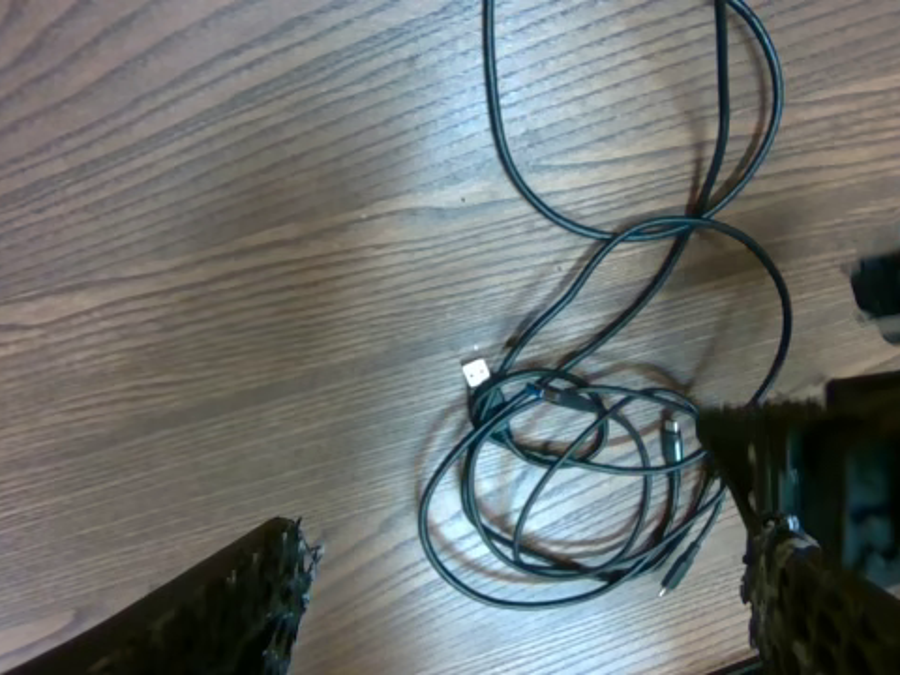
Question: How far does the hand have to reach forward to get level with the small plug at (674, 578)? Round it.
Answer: It's 9 in.

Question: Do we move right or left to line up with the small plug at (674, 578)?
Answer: Should be right.

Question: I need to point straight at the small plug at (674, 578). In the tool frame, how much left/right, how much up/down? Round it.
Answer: Move 4 in right and 10 in down.

